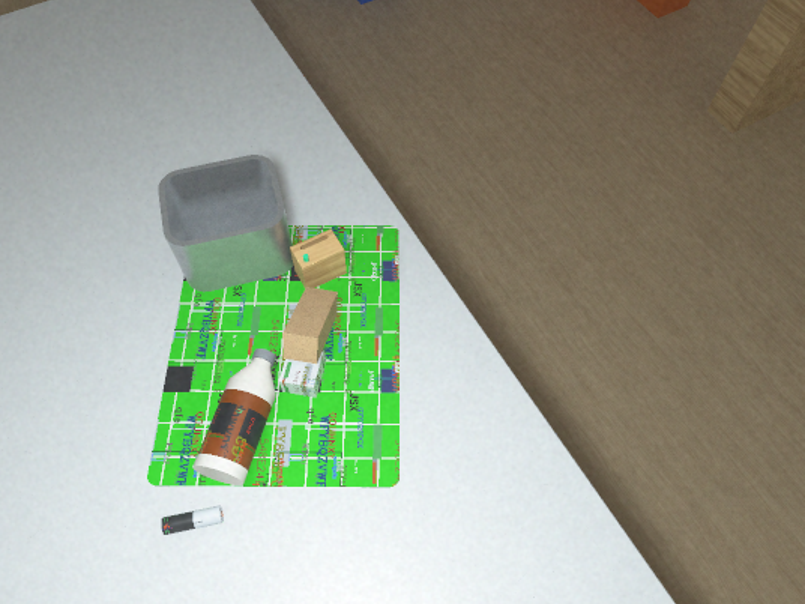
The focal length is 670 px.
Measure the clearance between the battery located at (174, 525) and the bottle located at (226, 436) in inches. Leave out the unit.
1
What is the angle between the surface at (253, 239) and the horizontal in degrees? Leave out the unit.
88
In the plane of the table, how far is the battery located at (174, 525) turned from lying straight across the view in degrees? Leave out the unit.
13
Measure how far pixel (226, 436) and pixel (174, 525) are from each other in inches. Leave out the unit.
5
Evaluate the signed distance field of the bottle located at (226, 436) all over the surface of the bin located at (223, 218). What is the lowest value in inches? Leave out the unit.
5
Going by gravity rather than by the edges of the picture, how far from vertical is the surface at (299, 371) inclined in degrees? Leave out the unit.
90
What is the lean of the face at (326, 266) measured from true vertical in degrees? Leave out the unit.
1
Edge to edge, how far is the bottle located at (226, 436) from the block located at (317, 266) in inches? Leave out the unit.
5
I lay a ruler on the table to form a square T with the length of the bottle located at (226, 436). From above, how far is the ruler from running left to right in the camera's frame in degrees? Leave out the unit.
12
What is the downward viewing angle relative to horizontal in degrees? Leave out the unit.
60
